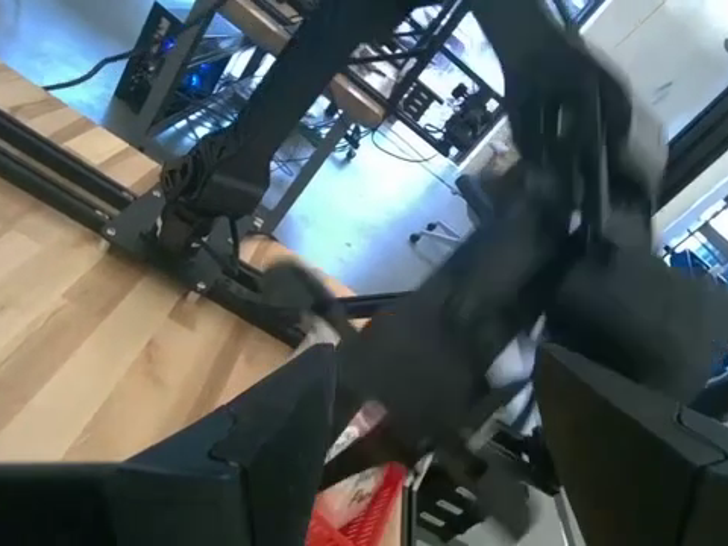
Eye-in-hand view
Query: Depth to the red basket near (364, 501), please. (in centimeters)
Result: About 44.8cm.
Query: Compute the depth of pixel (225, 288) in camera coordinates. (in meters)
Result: About 0.590m.
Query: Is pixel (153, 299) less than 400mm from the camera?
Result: No.
